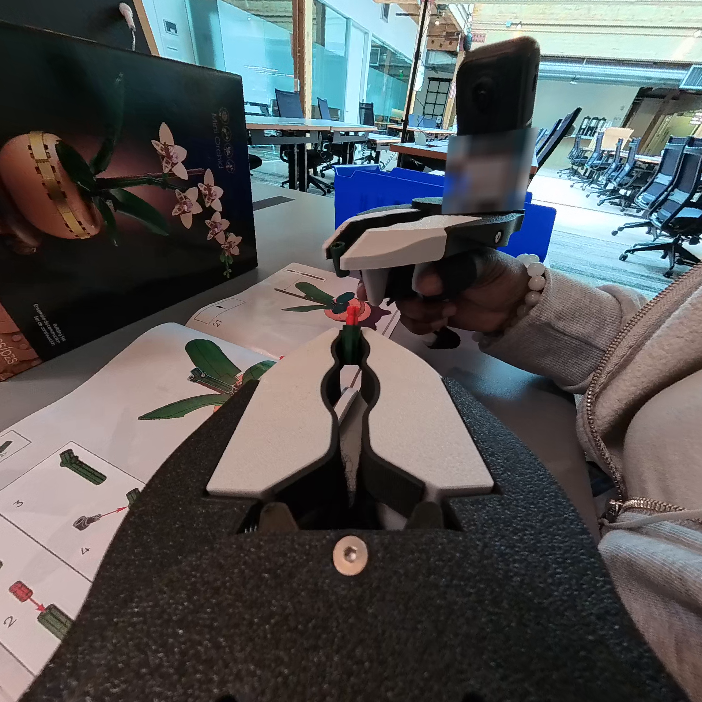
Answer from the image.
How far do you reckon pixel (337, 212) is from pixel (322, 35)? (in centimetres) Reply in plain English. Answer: They're about 645.7 cm apart.
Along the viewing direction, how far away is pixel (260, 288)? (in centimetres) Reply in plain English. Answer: 34.7 cm, roughly.
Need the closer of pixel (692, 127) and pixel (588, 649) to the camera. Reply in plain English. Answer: Pretty sure it's pixel (588, 649).
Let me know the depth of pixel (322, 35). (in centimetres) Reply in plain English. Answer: Depth: 469.1 cm.
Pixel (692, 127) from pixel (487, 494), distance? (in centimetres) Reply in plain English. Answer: About 800.7 cm.
